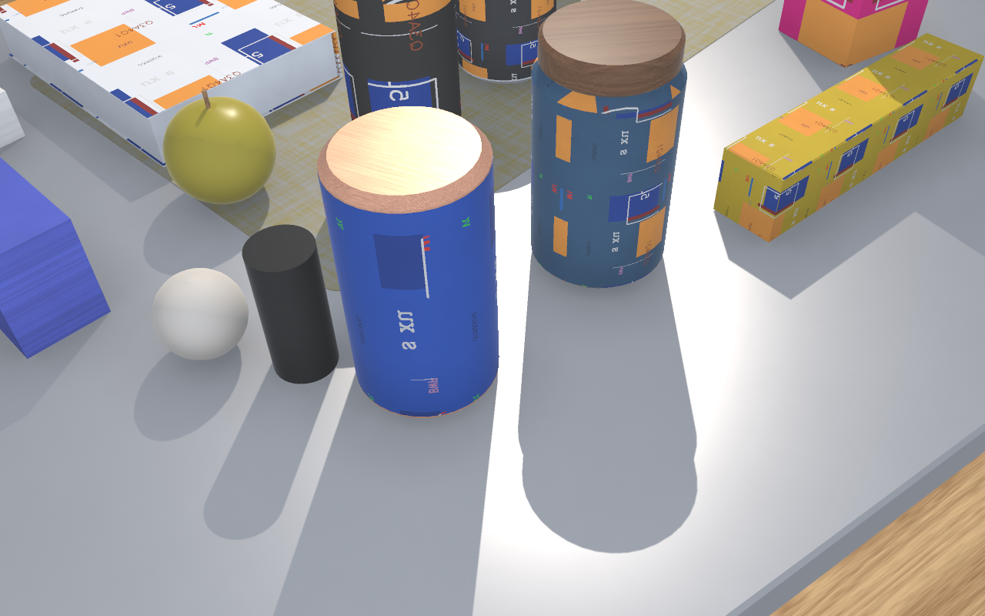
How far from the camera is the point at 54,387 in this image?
42.8cm

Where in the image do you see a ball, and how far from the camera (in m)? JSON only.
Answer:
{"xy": [200, 314], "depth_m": 0.410}

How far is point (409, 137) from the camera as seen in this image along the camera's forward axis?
1.152 ft

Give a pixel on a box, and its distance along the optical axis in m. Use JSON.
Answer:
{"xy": [843, 135], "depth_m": 0.485}

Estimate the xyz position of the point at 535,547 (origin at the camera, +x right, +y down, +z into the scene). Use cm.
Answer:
(1.7, 9.3, 36.2)

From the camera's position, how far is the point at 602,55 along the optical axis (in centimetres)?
38.5

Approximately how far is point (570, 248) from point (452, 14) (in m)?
0.142

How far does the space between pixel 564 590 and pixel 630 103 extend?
0.199 m

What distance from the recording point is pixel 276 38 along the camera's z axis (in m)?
0.591

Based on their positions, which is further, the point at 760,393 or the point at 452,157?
the point at 760,393

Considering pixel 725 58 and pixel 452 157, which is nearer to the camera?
pixel 452 157

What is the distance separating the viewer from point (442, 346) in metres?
0.375

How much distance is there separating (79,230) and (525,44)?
11.33 inches

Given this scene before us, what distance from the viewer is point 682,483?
1.251ft

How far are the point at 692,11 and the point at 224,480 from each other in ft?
1.574

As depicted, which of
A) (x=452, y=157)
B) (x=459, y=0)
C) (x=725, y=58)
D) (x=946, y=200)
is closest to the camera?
(x=452, y=157)

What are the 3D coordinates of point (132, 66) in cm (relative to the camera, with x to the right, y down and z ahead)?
(-22.1, -14.8, 57.0)

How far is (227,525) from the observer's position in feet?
1.223

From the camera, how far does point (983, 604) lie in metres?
1.301
